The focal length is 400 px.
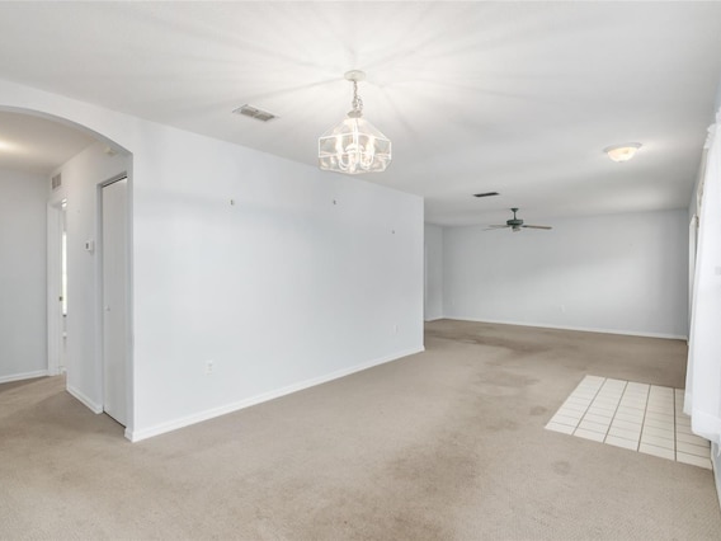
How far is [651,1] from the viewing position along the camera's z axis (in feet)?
5.63

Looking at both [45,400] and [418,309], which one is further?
[418,309]

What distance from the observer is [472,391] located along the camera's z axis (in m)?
4.31

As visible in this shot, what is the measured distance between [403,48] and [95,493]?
303 centimetres

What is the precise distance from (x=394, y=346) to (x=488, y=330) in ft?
11.1

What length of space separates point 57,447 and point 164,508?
1.36 meters

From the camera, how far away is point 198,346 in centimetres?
345

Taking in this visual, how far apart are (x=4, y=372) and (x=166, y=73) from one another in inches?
174

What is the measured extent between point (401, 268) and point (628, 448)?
349 cm

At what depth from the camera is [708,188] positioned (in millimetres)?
2061

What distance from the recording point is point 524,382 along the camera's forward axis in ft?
15.3

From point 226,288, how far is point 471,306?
7.61m

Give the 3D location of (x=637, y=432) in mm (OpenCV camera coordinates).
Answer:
(2241, 1309, 3292)

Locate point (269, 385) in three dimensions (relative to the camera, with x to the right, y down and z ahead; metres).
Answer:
(-0.91, 1.15, 4.02)

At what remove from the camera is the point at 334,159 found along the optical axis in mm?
2470

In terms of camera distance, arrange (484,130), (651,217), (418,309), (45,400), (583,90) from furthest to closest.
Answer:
(651,217) > (418,309) > (45,400) > (484,130) > (583,90)

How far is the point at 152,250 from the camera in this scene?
125 inches

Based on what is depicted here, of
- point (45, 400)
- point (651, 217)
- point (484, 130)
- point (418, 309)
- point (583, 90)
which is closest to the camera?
point (583, 90)

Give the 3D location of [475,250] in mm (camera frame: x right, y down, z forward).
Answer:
(2855, -491, 10072)

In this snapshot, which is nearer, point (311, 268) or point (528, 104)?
point (528, 104)

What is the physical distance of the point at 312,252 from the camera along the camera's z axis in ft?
14.7

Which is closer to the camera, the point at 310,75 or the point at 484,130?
the point at 310,75

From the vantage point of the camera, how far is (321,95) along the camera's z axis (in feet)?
8.68
